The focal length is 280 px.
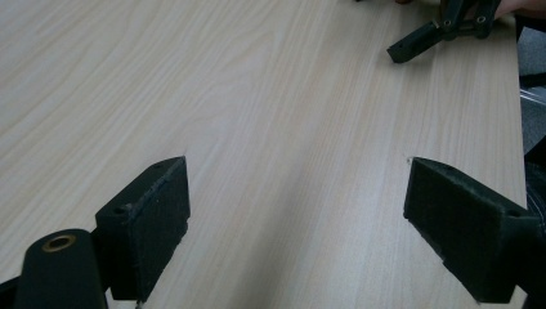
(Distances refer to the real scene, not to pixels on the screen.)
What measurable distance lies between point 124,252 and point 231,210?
122 mm

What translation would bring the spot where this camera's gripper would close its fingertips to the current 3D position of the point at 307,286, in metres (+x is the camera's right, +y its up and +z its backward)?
(0.011, -0.072, -0.054)

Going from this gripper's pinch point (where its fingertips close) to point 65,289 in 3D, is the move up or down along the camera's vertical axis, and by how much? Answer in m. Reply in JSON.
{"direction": "down", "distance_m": 0.016}

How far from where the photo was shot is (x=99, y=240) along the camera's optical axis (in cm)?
6.4

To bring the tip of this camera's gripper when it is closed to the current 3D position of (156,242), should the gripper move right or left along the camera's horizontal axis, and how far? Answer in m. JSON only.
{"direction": "left", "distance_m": 0.040}

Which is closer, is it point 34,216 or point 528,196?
point 34,216

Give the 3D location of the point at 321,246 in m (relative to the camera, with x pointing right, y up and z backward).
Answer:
(0.031, -0.059, -0.179)

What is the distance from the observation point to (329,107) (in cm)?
23.2

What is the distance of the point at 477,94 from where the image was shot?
25.2 centimetres

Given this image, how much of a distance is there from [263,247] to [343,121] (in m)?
0.117

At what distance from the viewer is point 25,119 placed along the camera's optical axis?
0.668 ft

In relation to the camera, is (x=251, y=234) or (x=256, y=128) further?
(x=256, y=128)

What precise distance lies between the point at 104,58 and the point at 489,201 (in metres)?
0.275

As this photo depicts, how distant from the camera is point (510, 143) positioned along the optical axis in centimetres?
23.0

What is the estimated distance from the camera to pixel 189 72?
237 millimetres

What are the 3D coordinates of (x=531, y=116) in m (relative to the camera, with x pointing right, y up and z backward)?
(1.047, 0.155, -1.126)

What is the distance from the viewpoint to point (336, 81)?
0.246 meters

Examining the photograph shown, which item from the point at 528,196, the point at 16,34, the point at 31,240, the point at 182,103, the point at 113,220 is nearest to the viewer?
the point at 113,220

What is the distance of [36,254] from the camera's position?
2.24 inches

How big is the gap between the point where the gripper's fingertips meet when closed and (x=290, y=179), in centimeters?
8.6

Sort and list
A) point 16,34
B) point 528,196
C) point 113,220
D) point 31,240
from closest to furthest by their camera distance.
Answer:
1. point 113,220
2. point 31,240
3. point 16,34
4. point 528,196

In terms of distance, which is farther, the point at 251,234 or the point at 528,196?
the point at 528,196

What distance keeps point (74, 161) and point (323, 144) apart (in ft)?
0.584

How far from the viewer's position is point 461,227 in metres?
0.073

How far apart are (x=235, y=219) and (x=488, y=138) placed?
217 mm

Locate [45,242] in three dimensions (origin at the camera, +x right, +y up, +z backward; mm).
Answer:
(-49, -19, -60)
